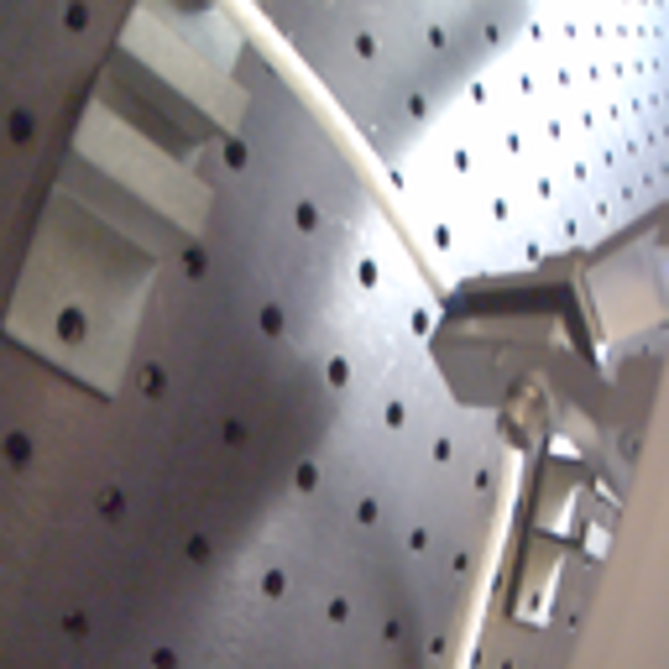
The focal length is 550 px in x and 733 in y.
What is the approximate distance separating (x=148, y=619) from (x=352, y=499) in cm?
6.6

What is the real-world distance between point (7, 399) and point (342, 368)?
9.4 centimetres

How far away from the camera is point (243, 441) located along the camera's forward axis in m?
0.142

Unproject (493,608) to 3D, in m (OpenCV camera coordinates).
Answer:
(0.063, 0.083, 0.207)

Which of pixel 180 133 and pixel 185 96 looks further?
pixel 180 133

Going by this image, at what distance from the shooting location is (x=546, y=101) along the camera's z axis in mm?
229

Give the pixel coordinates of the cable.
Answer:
[342, 133]

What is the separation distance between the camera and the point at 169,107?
11.4cm

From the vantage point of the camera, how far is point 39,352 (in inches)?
4.24

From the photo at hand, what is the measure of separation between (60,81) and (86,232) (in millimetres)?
29

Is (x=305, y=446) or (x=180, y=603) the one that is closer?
(x=180, y=603)

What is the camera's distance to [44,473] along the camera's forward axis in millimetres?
111

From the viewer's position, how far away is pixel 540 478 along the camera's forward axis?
0.722ft

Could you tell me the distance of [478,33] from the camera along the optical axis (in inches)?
7.91

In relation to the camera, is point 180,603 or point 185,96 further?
point 180,603

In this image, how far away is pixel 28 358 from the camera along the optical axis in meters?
0.109

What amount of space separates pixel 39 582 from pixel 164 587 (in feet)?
0.104

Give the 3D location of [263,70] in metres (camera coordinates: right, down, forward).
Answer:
(-0.021, -0.056, 0.146)
